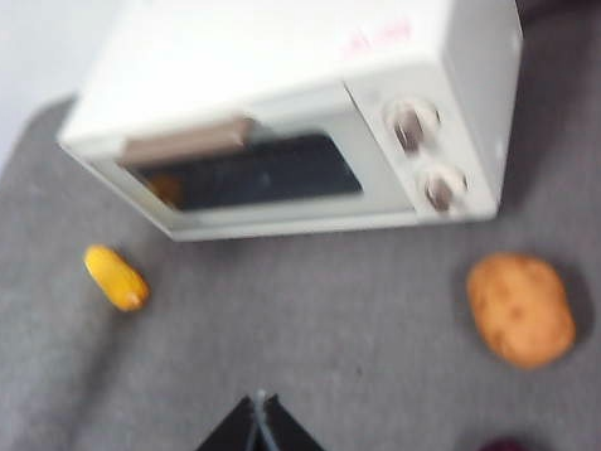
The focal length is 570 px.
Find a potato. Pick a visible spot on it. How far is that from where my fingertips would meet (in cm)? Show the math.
Where the fingertips would meet: at (262, 409), depth ~ 13.4 cm
Potato: at (518, 295), depth ~ 39.5 cm
Ahead = object depth - fingertip depth = 39.5 - 13.4 = 26.1 cm
Right of the fingertips ~ 17.7 cm
Down from the fingertips ~ -2.9 cm
Straight-line distance = sqrt(ahead**2 + right**2 + down**2) = sqrt(26.1**2 + 17.7**2 + (-2.9)**2) = 31.7 cm
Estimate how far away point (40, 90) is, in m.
1.04
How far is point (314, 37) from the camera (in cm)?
40.0
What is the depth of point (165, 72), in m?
0.48
